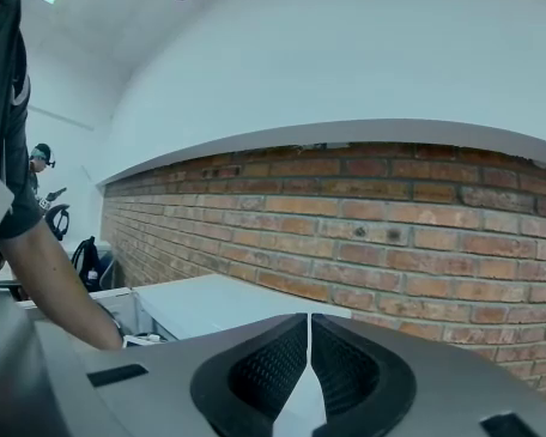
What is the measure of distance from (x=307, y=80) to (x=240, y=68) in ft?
1.011

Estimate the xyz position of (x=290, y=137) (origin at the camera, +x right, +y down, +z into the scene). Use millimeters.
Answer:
(41, -222, 469)

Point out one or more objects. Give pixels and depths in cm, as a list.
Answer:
- brick wall (412, 228): 35.9 cm

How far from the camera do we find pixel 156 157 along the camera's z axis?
31.29 inches

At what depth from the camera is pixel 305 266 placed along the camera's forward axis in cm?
50.4

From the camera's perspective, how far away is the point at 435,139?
0.289 m

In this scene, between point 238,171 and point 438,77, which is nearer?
point 438,77

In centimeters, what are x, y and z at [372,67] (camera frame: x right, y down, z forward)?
(21.5, -36.5, 31.2)

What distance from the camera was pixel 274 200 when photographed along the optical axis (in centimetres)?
58.6

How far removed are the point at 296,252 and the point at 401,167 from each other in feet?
1.254

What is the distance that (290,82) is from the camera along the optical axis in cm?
42.7

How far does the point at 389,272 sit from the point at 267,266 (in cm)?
36.5

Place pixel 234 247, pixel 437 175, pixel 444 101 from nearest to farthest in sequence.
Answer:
pixel 444 101
pixel 437 175
pixel 234 247

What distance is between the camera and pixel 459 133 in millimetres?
233

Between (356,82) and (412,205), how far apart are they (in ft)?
1.093

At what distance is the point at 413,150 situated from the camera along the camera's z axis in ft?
1.209

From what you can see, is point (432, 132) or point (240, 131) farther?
point (240, 131)

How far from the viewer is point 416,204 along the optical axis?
0.358 m
